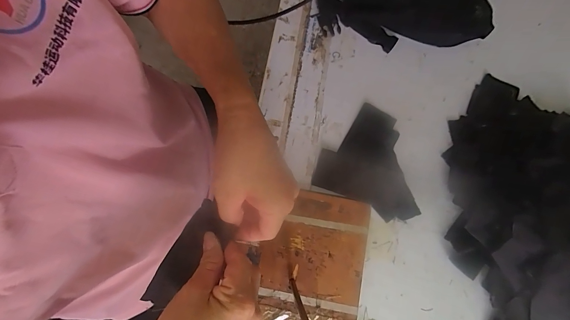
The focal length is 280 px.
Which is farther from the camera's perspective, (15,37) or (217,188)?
(217,188)

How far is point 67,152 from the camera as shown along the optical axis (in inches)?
7.96

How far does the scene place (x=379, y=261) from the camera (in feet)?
1.27

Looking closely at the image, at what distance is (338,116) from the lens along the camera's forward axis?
0.43m

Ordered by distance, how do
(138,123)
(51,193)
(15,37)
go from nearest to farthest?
(15,37), (51,193), (138,123)

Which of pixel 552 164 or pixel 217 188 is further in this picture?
pixel 552 164

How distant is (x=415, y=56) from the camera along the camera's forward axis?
1.488 ft

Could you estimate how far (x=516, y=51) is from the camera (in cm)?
45.2

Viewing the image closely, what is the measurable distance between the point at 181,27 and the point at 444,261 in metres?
0.42

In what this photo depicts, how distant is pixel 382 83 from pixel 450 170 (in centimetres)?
16.4

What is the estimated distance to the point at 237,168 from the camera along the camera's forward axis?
0.22 meters

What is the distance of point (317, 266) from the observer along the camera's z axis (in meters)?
0.38

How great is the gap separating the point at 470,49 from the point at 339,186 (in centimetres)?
31.1

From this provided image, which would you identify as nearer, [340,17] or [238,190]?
[238,190]

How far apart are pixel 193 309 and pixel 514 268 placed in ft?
1.27

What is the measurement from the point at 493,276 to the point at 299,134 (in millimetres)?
318

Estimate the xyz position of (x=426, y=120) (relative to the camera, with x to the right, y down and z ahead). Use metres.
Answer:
(0.215, -0.059, 0.430)

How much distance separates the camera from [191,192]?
32.6 cm

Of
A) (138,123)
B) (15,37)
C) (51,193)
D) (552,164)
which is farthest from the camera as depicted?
(552,164)

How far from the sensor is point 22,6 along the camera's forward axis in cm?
16.0

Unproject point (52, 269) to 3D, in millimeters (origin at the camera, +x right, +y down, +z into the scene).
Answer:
(-177, 83, 216)

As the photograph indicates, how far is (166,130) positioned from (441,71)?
413 mm

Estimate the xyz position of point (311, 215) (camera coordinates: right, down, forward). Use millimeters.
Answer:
(37, 76, 388)
